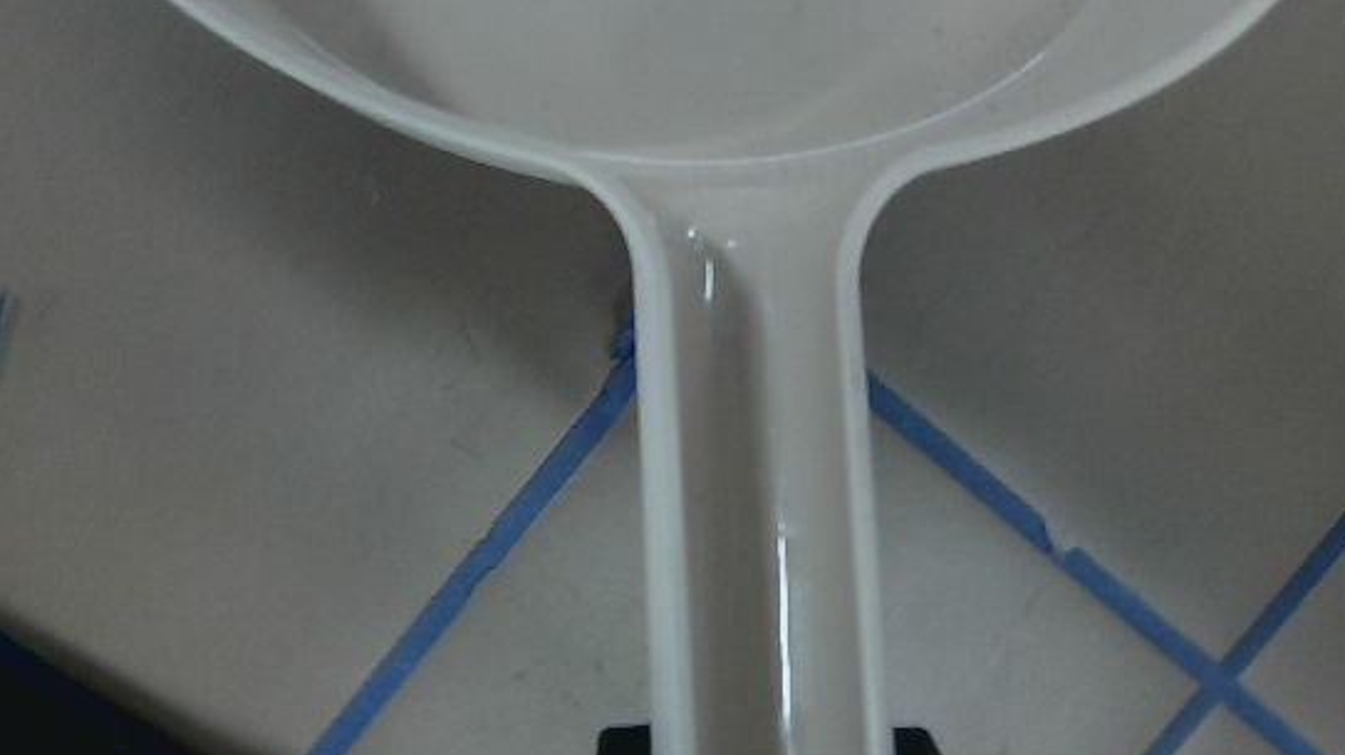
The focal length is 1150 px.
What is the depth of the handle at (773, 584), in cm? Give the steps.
Real span: about 2.9 cm
Edges: (649, 591), (876, 579)
Span in the image = sqrt((876 - 649)^2 + (591 - 579)^2) = 227 px
Distance = focal length * real span / span in the image = 1150 * 2.9 / 227 = 14.7 cm
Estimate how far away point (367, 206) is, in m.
0.357
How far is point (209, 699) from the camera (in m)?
0.368
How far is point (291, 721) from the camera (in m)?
0.372
